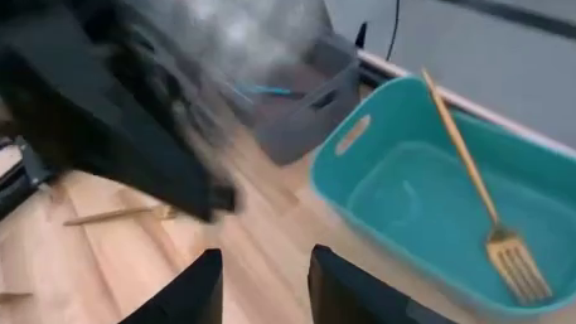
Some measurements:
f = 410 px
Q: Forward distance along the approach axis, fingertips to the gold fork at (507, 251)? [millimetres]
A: Estimated 191 mm.
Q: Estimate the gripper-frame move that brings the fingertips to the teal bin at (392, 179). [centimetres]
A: You'd move 14.6 cm right, 7.3 cm down and 28.4 cm forward.
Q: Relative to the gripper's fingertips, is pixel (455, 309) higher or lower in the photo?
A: In the photo, pixel (455, 309) appears lower than the gripper's fingertips.
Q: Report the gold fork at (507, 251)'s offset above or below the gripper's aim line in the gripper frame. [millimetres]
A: Go 102 mm down.
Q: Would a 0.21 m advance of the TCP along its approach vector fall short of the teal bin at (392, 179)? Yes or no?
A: Yes
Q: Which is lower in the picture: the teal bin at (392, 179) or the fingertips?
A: In the picture, the fingertips appear lower than the teal bin at (392, 179).
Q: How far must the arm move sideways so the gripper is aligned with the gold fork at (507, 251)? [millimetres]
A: Around 209 mm right.
